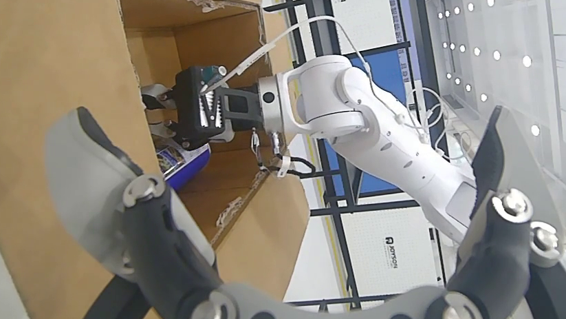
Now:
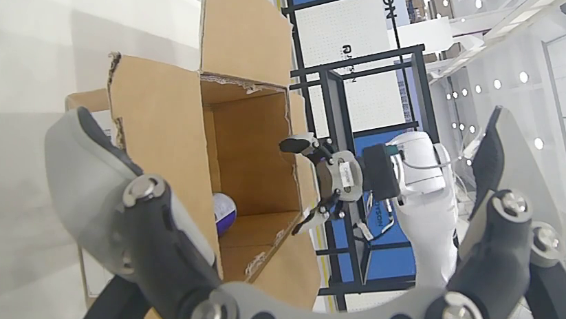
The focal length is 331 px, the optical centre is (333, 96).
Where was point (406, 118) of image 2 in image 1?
[398, 39]
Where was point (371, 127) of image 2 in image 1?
[361, 49]
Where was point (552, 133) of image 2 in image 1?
[541, 51]
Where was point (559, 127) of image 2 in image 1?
[549, 45]
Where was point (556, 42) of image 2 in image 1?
out of view
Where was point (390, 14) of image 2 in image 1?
out of view
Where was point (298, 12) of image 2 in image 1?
out of view
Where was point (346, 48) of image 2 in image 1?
out of view
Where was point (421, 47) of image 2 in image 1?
out of view
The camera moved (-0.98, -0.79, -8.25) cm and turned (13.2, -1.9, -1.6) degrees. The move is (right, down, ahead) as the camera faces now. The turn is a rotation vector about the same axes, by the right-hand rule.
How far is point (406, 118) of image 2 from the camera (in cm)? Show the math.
In image 1: (398, 39)
Lens distortion: small
Corrected for the turn = (398, 39) rotated by (-13.2, 1.9, 1.6) degrees = (409, 118)
Disparity in x = 409 - 406 = 3 px, too small to triangulate
Depth: about 331.1 cm
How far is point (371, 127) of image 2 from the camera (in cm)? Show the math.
In image 1: (361, 49)
Lens distortion: small
Corrected for the turn = (361, 49) rotated by (-13.2, 1.9, 1.6) degrees = (372, 127)
Disparity in x = 372 - 371 = 1 px, too small to triangulate
Depth: about 335.3 cm
